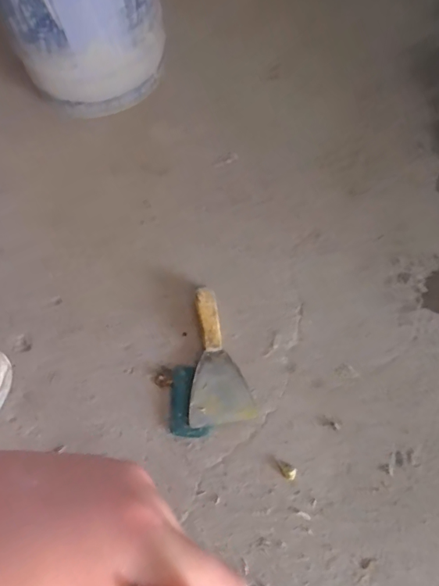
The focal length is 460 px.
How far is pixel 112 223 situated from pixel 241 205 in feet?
0.721

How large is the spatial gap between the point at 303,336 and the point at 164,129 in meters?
0.457

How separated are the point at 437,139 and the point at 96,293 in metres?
0.635

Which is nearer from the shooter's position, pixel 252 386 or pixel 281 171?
pixel 252 386

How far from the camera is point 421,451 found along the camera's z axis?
62.5 centimetres

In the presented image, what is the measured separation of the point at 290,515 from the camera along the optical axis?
0.605m

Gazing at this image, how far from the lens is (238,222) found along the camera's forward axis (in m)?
0.764

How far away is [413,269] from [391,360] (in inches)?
5.96

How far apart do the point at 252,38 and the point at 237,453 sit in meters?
0.791

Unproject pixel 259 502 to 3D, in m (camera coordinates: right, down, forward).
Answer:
(0.053, 0.277, 0.613)

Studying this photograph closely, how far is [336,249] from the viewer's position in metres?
0.740

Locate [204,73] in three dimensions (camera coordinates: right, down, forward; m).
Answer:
(-0.030, -0.426, 0.895)

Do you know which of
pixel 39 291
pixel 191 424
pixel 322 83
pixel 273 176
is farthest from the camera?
pixel 322 83

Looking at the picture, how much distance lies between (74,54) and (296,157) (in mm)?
400

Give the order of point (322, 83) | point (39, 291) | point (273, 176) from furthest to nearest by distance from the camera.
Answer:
point (322, 83) > point (273, 176) > point (39, 291)

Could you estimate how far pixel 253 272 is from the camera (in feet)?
2.390

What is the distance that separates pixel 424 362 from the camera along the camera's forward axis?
0.671 metres

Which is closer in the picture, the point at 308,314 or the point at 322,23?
the point at 308,314

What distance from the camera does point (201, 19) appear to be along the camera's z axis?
965 mm

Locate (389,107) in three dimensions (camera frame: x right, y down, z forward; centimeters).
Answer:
(31.0, -33.9, 84.3)

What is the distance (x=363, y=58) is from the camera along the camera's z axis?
907mm

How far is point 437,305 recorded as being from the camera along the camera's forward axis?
70.0 centimetres

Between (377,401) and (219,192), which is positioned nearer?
(377,401)
